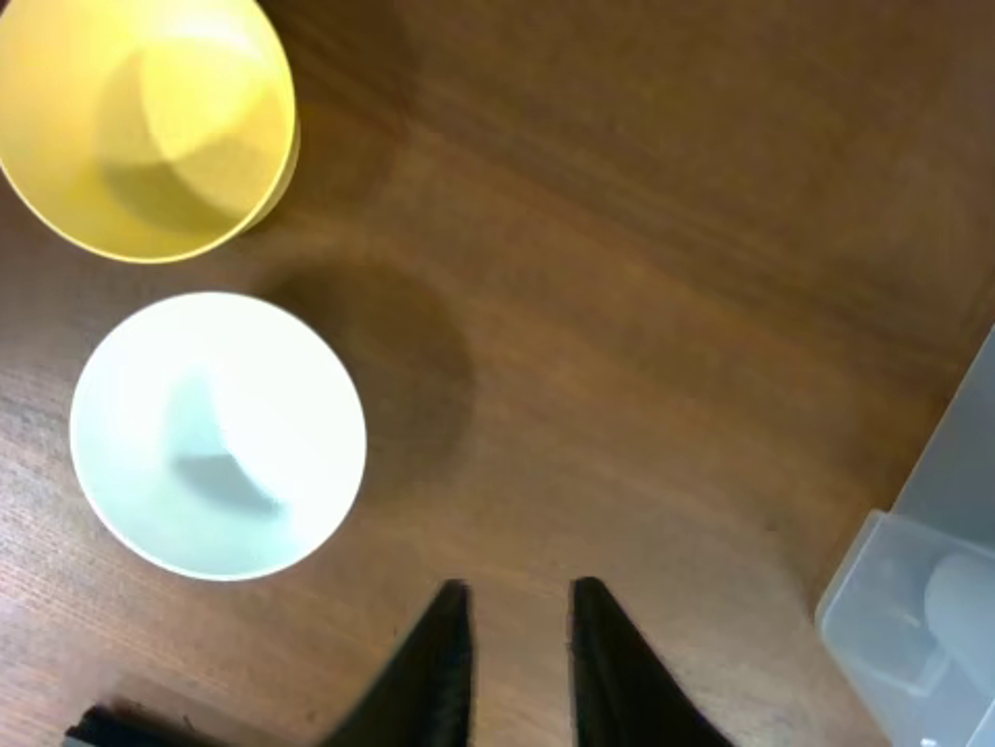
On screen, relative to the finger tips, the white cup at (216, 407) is higher.
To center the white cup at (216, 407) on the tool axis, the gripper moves 0.147 metres left and 0.081 metres down.
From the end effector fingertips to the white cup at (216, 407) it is 0.266 metres.
